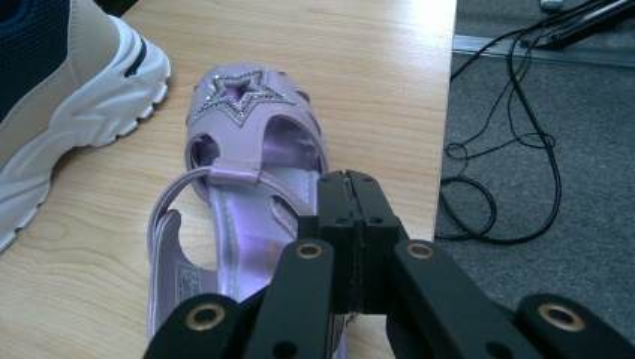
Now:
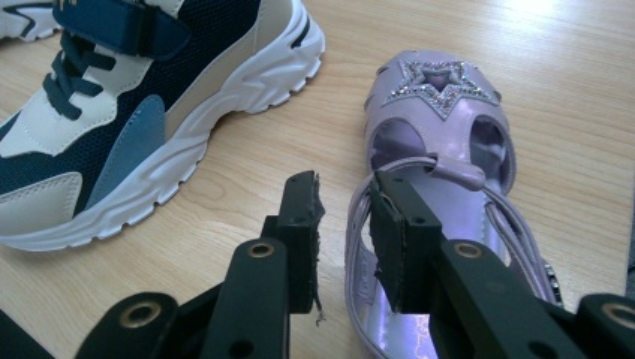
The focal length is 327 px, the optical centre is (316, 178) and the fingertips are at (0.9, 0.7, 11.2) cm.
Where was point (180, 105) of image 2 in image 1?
out of view
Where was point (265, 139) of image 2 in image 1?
[113, 170]
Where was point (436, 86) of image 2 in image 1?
[236, 96]
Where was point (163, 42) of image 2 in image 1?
out of view
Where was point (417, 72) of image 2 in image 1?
[219, 86]
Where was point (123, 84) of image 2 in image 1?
out of view
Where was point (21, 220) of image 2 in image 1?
out of view
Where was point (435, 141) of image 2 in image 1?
[229, 147]
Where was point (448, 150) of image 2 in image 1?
[241, 153]
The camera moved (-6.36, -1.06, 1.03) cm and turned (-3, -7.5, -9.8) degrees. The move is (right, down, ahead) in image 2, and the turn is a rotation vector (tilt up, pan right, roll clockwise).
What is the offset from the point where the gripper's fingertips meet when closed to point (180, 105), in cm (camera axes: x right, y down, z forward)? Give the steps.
Same point in image 1: out of view, so can't triangulate
Depth ~ 17.1 cm
Right of the camera = (x - centre x) * depth / focal length = (180 - 316) * 17.1 / 327 = -7.1 cm
Down from the camera = (y - centre y) * depth / focal length = (105 - 178) * 17.1 / 327 = -3.8 cm
From the fingertips = (right, down, depth) - fingertips = (-7.1, -3.8, 17.1) - (0.9, 0.7, 11.2) = (-8.0, -4.5, 5.9) cm
Between the fingers? no
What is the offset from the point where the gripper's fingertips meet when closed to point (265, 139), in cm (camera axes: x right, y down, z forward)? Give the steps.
Same point in image 1: (113, 170)
Lens distortion: small
With the camera's turn undone = (113, 170) rotated by (3, 7.5, 9.8) degrees = (172, 125)
Parallax in x = 172 - 265 = -93 px
Pixels from centre = 172 - 316 = -144 px
Depth = (focal length * move right - pixels from centre * move ahead) / parallax = (327 * (-6.36) - (-144) * 1.03) / (-93) = (-2079.72 - (-148.32)) / (-93) = -1931.4 / (-93) = 20.8 cm
Right of the camera = (x - centre x) * depth / focal length = (265 - 316) * 20.8 / 327 = -3.2 cm
Down from the camera = (y - centre y) * depth / focal length = (139 - 178) * 20.8 / 327 = -2.5 cm
From the fingertips = (right, down, depth) - fingertips = (-3.2, -2.5, 20.8) - (0.9, 0.7, 11.2) = (-4.1, -3.2, 9.6) cm
Between the fingers? no
